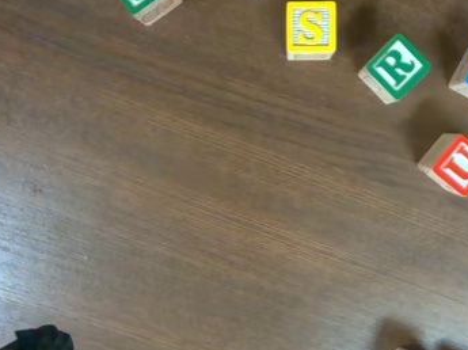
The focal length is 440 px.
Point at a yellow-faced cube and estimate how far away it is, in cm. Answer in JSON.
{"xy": [311, 15], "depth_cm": 26.8}
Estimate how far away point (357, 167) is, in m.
0.311
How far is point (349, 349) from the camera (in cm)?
33.0
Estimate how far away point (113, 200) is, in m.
0.313
